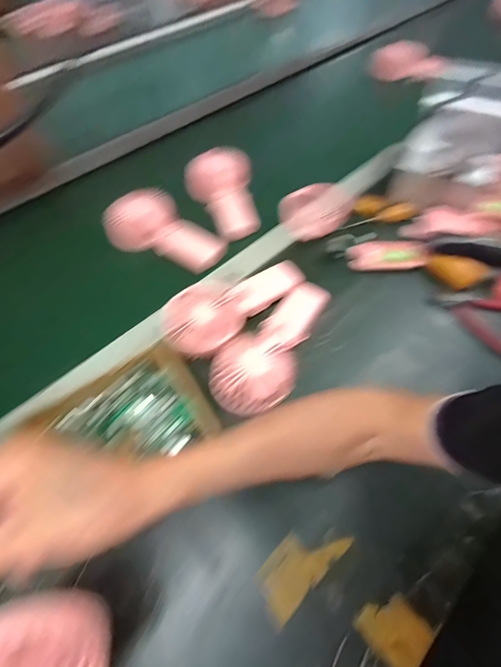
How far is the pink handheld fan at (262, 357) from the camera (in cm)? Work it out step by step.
Opposite edges: (212, 395), (330, 298)
Physical size ≈ 18.8 cm
Apparent size = √((330 - 212)² + (395 - 298)²) = 153 px
Focal length ≈ 320 px
Depth = focal length × physical size / apparent size = 320 × 18.8 / 153 = 39.3 cm
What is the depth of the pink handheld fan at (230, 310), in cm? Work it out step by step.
Opposite edges: (176, 350), (288, 261)
Physical size ≈ 19.0 cm
Apparent size = √((288 - 176)² + (350 - 261)²) = 143 px
Depth = focal length × physical size / apparent size = 320 × 19.0 / 143 = 42.5 cm
